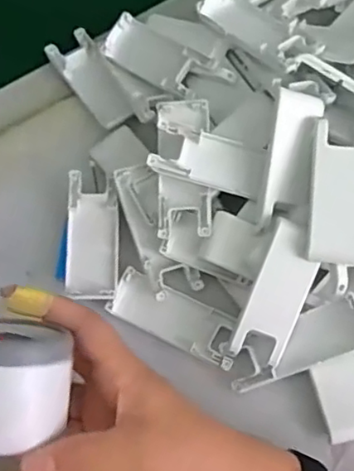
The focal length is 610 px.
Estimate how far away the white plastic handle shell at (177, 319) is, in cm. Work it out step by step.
Edge pixels: (110, 301), (233, 364)
Actual size ≈ 10.5 cm
Size in pixels = √((233 - 110)² + (364 - 301)²) = 138 px
Depth = focal length · actual size / size in pixels = 610 · 10.5 / 138 = 46.4 cm
